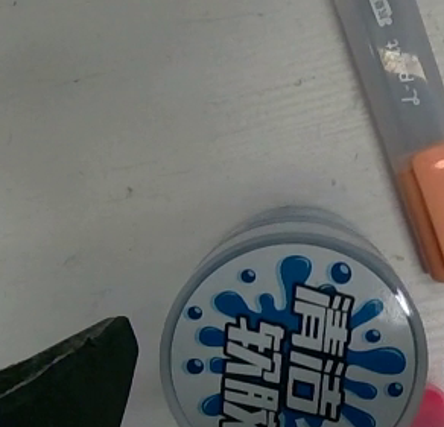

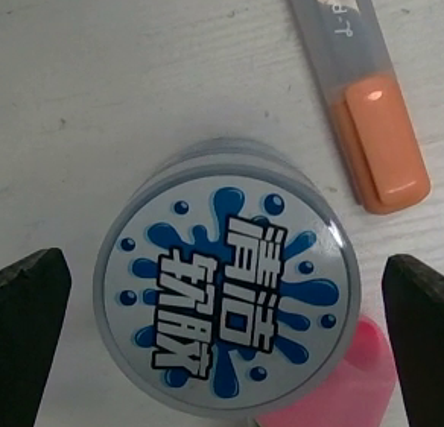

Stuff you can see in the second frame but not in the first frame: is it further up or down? Down
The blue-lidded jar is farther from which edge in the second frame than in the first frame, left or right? Right
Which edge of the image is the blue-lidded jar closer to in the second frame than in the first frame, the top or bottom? Top
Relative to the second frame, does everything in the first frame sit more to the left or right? Right
